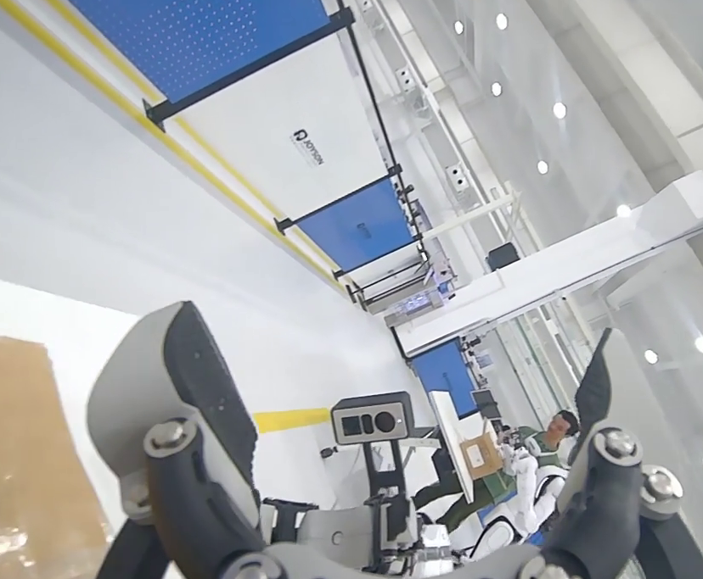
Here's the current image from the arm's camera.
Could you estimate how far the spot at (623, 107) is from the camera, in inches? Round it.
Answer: Approximately 189 inches
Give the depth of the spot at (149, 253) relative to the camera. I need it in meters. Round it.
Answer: Approximately 1.78 meters
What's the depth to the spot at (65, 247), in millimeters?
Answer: Approximately 1368 millimeters
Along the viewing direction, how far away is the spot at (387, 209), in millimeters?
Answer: Approximately 3838 millimeters
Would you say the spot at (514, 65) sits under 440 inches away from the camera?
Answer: Yes
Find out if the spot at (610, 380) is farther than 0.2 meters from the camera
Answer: No
